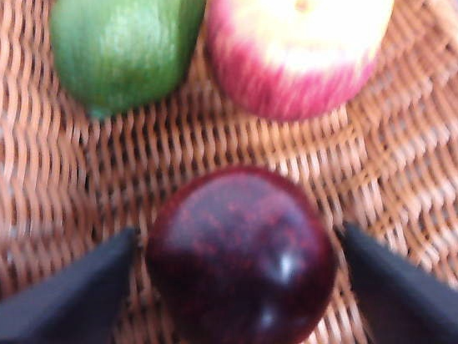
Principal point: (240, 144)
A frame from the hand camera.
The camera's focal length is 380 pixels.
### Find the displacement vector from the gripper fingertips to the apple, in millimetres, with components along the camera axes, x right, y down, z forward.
(19, -69, 5)

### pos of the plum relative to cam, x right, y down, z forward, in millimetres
(0, 30, 103)

